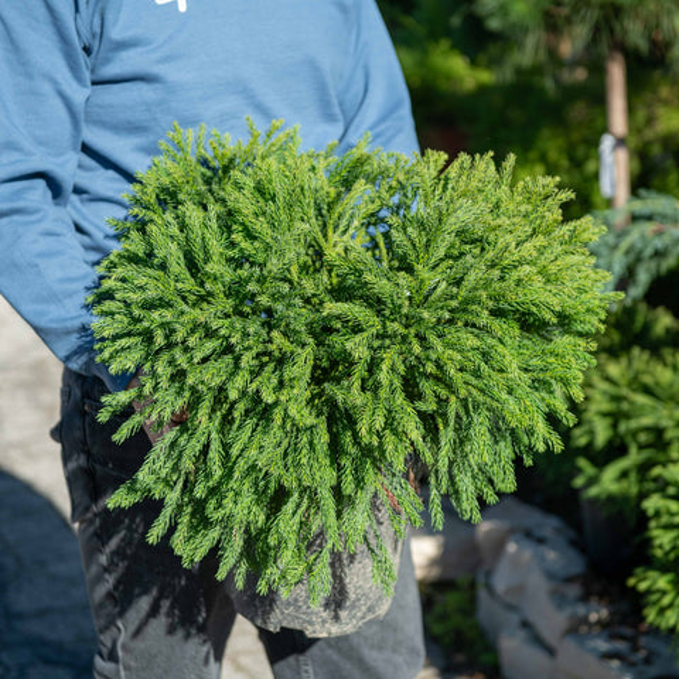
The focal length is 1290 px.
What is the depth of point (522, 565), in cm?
227.1
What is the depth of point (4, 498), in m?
2.553
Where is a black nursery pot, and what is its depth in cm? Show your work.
Position in the image: (606, 536)
Endpoints: (582, 491), (620, 572)
Size in pixels = sqrt((620 - 582)**2 + (572 - 491)**2) = 89 px
Actual size ~ 14.8 cm
Distance from the camera = focal length * actual size / size in pixels = 1290 * 14.8 / 89 = 214.5 cm
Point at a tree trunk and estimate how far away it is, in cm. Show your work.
Position in the image: (618, 122)
Endpoints: (614, 47), (621, 205)
Size in pixels = sqrt((621 - 614)**2 + (205 - 47)**2) = 158 px
Actual size ~ 28.7 cm
Distance from the camera = focal length * actual size / size in pixels = 1290 * 28.7 / 158 = 234.3 cm
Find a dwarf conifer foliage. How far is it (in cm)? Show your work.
Position in the image: (338, 343)
Endpoints: (105, 402), (606, 275)
Size in pixels = sqrt((606 - 105)**2 + (402 - 275)**2) = 517 px
Actual size ~ 49.1 cm
Distance from the camera = focal length * actual size / size in pixels = 1290 * 49.1 / 517 = 122.5 cm
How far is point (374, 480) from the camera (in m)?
1.207
